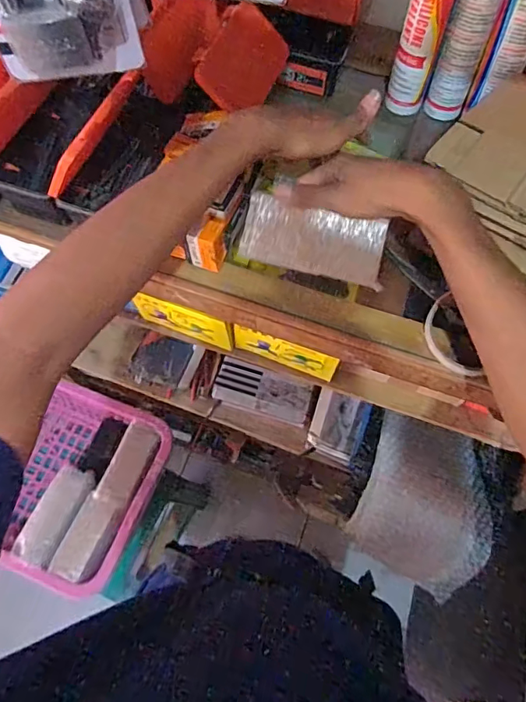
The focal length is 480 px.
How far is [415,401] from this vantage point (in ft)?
2.375

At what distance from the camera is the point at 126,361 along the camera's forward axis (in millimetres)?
1013

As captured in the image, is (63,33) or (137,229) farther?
(137,229)

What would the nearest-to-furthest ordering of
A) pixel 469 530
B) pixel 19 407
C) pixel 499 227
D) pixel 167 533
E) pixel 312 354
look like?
1. pixel 19 407
2. pixel 499 227
3. pixel 312 354
4. pixel 469 530
5. pixel 167 533

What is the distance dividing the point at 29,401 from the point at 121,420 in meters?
0.735

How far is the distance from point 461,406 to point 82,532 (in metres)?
0.687

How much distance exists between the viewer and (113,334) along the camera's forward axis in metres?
1.052

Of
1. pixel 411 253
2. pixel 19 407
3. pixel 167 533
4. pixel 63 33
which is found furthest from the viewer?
pixel 167 533

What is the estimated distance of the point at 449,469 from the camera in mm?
797

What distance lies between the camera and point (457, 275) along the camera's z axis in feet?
1.220

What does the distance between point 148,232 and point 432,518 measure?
1.994 ft

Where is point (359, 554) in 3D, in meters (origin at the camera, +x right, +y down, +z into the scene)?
(0.147, 0.294, 0.791)

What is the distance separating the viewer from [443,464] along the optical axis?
0.800m

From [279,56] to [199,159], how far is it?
249 millimetres

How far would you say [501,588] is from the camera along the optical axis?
717mm

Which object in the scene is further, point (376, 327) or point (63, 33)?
point (376, 327)

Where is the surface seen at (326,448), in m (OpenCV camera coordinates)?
(0.110, 0.157, 0.872)

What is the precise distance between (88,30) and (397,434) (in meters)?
0.744

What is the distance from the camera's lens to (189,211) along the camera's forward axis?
375mm

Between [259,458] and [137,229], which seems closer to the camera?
[137,229]

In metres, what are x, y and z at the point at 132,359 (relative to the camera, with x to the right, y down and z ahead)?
(-0.256, 0.009, 0.994)

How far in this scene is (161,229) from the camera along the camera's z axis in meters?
0.368

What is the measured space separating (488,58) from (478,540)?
0.645 metres
